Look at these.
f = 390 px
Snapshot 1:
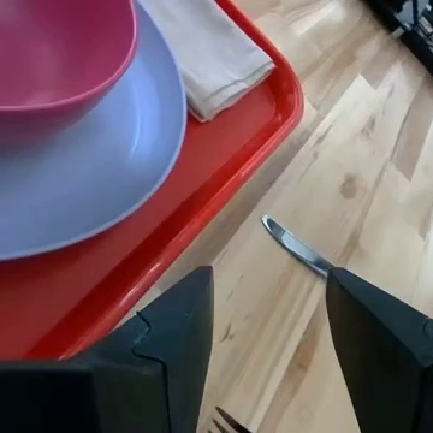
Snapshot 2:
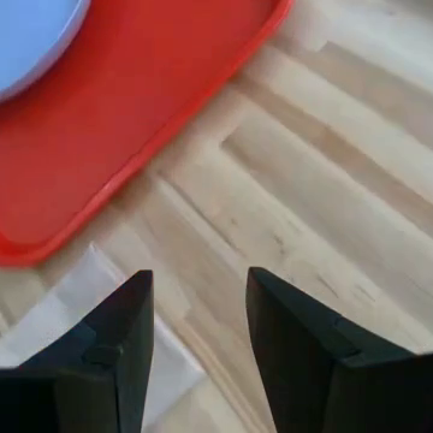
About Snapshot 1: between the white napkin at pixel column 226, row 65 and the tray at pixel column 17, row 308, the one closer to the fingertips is the tray.
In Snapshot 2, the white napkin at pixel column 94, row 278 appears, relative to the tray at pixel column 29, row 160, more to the right.
